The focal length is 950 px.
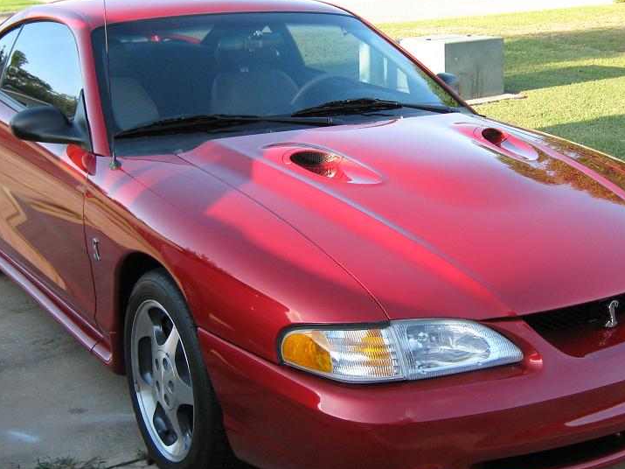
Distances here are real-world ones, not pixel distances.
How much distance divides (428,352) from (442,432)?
0.22m

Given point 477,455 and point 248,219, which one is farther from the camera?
point 248,219

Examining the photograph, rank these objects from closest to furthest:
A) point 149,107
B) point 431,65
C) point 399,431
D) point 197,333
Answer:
point 399,431
point 197,333
point 149,107
point 431,65

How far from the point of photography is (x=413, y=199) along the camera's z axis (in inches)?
121

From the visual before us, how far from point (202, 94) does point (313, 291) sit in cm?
151

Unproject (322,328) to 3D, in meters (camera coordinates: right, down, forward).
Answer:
(0.03, 0.25, 2.57)

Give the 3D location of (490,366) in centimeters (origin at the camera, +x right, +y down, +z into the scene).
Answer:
(48, 35, 255)

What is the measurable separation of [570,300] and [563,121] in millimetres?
6628

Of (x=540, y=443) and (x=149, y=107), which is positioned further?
(x=149, y=107)

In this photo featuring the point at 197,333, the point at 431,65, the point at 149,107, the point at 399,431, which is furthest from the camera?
the point at 431,65

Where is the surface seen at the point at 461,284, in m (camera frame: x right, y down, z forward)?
(0.42, 0.14, 2.64)

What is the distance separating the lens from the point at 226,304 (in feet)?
9.09

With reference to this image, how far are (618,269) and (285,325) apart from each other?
1014 mm

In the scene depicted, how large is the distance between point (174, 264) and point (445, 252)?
86cm

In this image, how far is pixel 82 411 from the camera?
3.81m

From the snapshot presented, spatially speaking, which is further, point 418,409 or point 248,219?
point 248,219

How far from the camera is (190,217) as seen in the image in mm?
3047

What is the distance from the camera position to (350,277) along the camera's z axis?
2.64m

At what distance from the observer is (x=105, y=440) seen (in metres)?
3.58

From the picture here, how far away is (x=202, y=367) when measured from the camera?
2.90m

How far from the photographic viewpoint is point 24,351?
14.4 ft

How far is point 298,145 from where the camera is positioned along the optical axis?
349cm

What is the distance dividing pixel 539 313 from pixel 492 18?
1718cm
